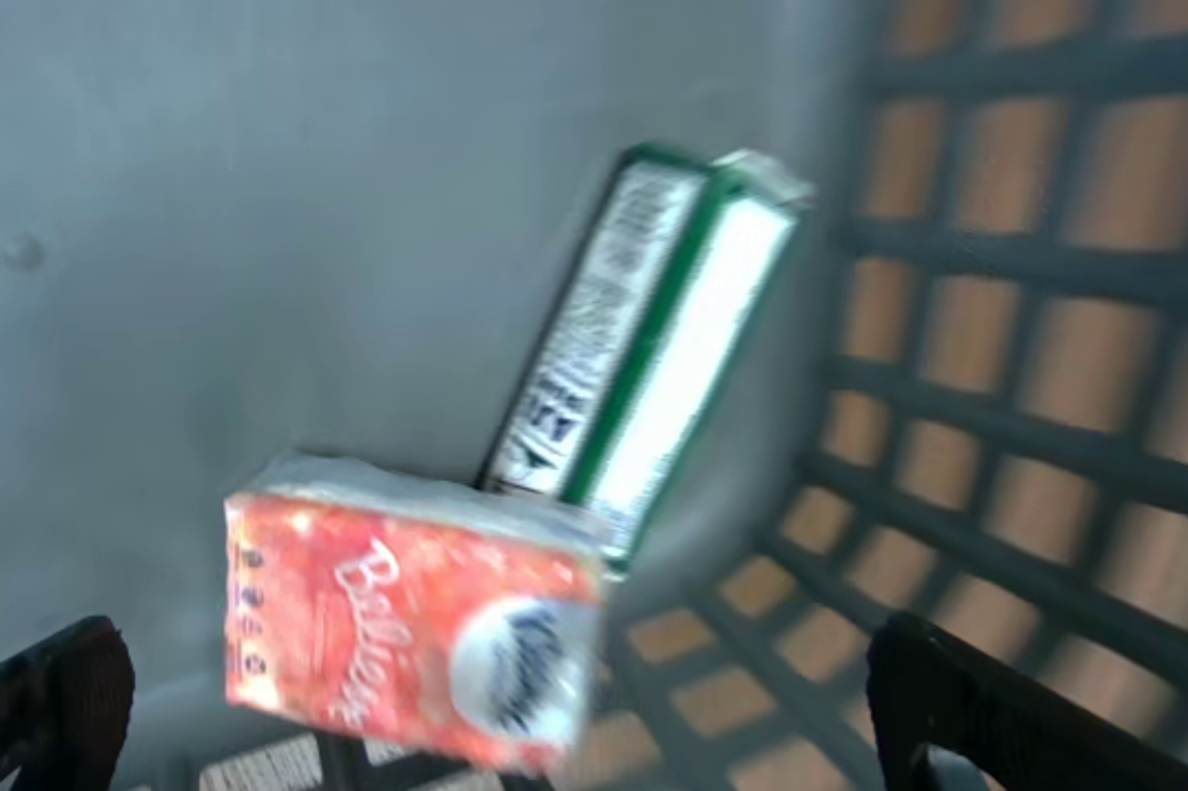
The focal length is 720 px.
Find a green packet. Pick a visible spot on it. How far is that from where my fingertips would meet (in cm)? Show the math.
Where the fingertips would meet: pixel (495, 654), depth ≈ 9.5 cm
Green packet: pixel (690, 233), depth ≈ 14.6 cm
Ahead = object depth - fingertip depth = 14.6 - 9.5 = 5.1 cm
Right of the fingertips ≈ 3.9 cm
Down from the fingertips ≈ -6.8 cm
Distance = sqrt(ahead^2 + right^2 + down^2) = sqrt(5.1^2 + 3.9^2 + (-6.8)^2) = 9.4 cm
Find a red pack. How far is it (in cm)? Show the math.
Location: (420, 586)
Edges: (232, 575), (591, 651)
Span in the image = sqrt((591 - 232)^2 + (651 - 575)^2) = 367 px
Actual span ≈ 6.8 cm
Distance from the camera = focal length * actual span / span in the image = 720 * 6.8 / 367 = 13.3 cm
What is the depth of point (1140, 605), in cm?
13.6
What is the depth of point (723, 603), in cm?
19.3
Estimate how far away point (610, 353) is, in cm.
15.9
